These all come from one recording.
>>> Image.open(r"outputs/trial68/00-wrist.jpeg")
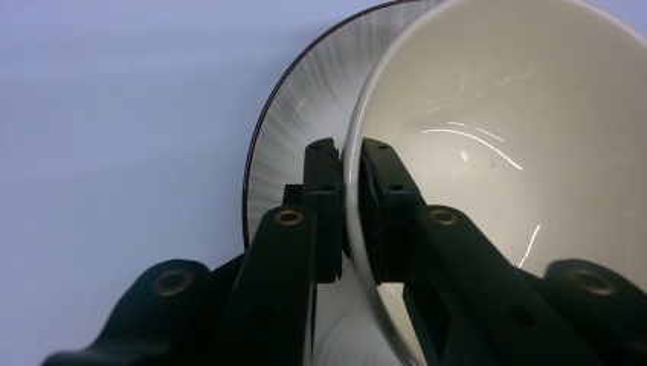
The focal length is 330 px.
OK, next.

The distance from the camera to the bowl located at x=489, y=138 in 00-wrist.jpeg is 15.9 centimeters.
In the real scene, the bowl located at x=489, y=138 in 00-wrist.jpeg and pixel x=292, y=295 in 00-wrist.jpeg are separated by 14.0 centimeters, point to point.
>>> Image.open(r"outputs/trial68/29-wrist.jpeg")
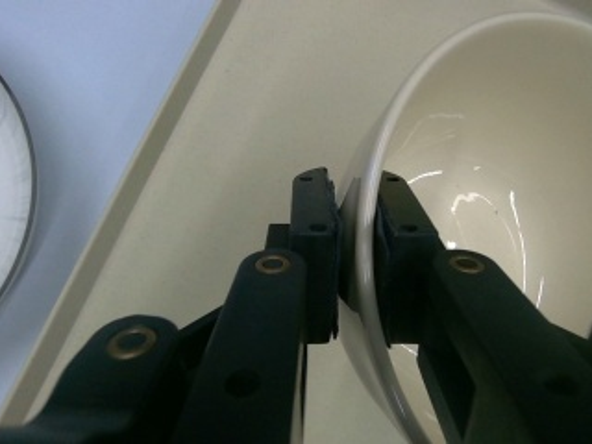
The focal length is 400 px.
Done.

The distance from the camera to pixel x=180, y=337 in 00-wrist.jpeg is 4.9 centimeters.
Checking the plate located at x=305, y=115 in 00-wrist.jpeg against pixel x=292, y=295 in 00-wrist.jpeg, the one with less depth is pixel x=292, y=295 in 00-wrist.jpeg.
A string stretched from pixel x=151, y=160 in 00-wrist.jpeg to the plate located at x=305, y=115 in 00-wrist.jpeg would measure 6.7 centimeters.
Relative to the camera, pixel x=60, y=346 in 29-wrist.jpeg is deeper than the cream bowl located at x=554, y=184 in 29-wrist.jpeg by 3.7 centimeters.
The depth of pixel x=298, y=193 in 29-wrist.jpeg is 10.0 centimeters.
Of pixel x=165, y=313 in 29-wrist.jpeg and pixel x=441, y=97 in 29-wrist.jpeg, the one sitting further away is pixel x=165, y=313 in 29-wrist.jpeg.
